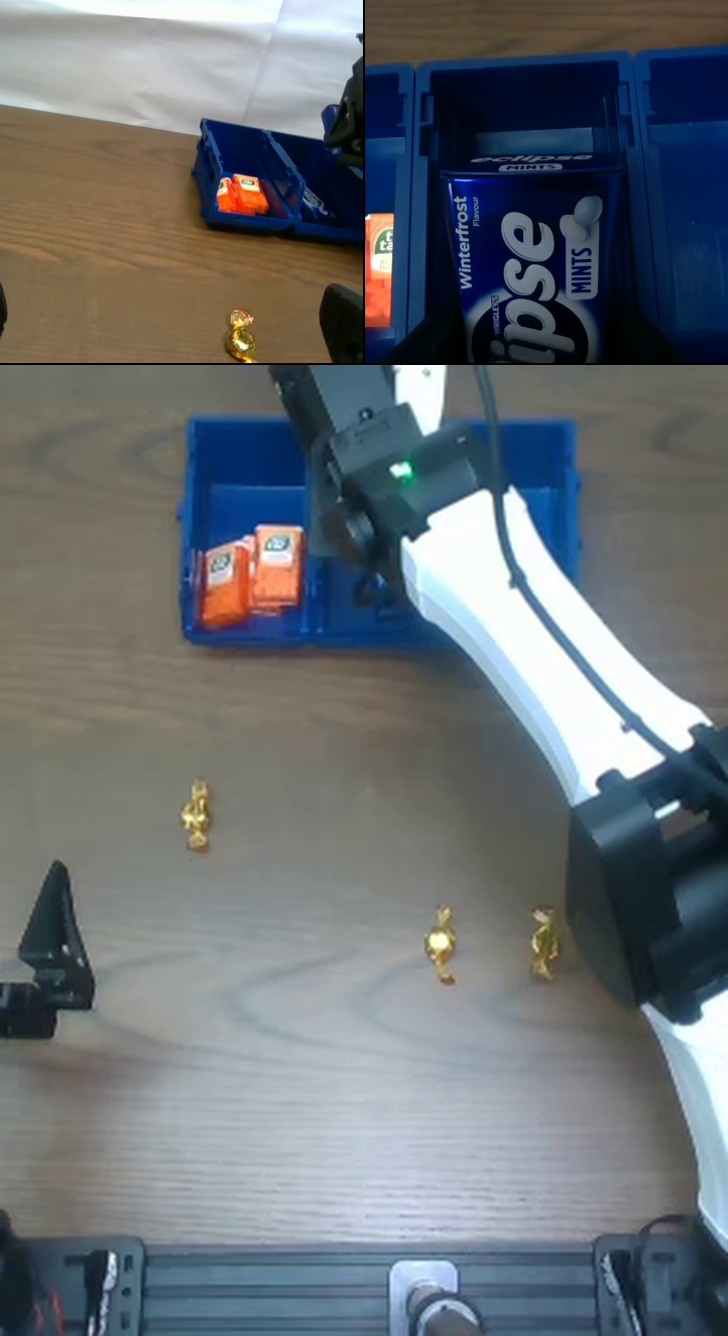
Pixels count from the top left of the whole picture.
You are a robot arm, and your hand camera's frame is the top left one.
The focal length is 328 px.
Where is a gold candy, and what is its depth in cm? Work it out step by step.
Location: (241, 336)
Opposite edges: (227, 336), (251, 335)
Size in the image = sqrt((251 - 227)^2 + (336 - 335)^2) = 24 px
Actual size ≈ 2.0 cm
Depth = focal length * actual size / size in the image = 328 * 2.0 / 24 = 27.3 cm
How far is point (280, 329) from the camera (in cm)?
29.7
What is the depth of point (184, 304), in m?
0.301
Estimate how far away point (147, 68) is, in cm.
54.8
